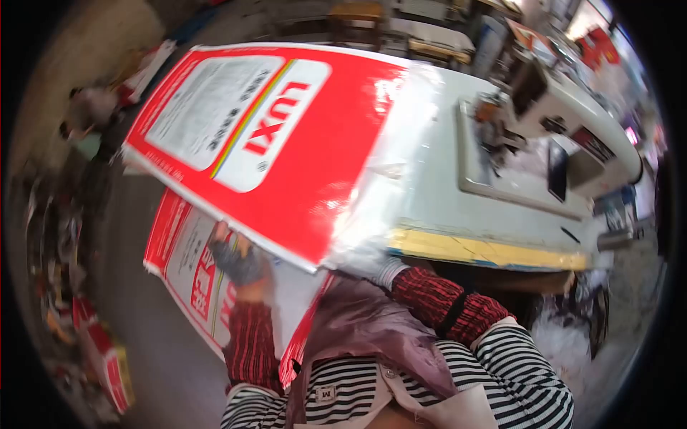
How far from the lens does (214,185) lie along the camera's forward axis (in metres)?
0.487

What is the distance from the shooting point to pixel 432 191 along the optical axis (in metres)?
0.434

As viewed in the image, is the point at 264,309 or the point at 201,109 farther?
the point at 201,109

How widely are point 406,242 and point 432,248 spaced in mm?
56

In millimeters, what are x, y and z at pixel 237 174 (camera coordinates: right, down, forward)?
(-231, -75, 461)

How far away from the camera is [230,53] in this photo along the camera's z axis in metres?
0.596

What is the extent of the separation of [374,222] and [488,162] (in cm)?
28.0

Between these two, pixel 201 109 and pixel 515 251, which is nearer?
pixel 515 251

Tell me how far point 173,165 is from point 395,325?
0.695 meters

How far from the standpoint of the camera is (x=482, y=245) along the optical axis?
39.0 cm

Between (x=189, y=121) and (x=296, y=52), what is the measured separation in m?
0.394

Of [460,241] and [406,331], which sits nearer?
[406,331]

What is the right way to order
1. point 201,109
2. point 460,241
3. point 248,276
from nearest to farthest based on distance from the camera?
point 248,276 → point 460,241 → point 201,109

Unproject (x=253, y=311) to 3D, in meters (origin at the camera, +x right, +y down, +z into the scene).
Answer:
(-0.146, 0.179, 0.329)

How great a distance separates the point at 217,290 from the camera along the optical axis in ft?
1.957

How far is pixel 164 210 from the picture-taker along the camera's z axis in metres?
0.814

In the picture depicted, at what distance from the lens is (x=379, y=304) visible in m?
0.451

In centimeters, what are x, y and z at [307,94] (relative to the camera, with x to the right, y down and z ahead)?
(-7.9, -28.6, 50.0)

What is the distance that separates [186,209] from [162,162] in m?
0.415

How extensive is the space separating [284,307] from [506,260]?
1.769ft

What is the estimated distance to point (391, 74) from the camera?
50.2 centimetres

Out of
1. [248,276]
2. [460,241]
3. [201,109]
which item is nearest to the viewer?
[248,276]

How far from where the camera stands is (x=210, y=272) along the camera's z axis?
0.618 meters
